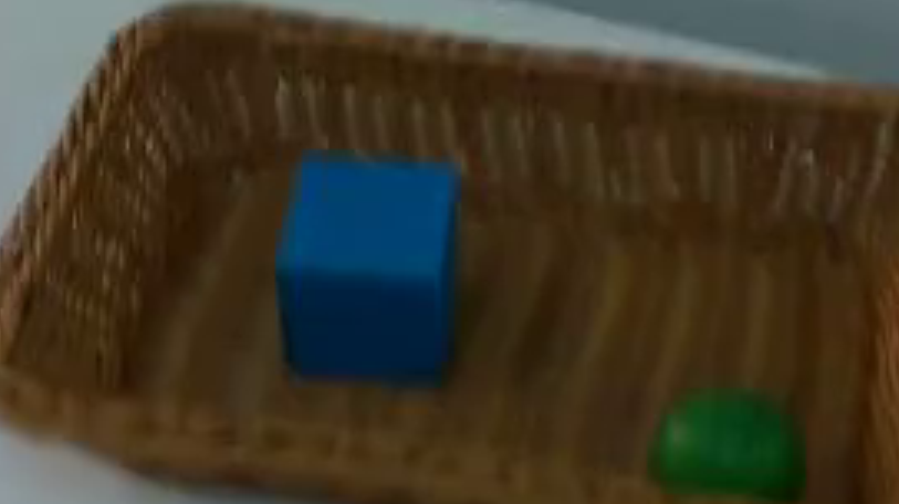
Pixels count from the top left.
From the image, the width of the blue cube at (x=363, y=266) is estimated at 5.2 centimeters.
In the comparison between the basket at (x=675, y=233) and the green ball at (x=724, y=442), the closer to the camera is the green ball.
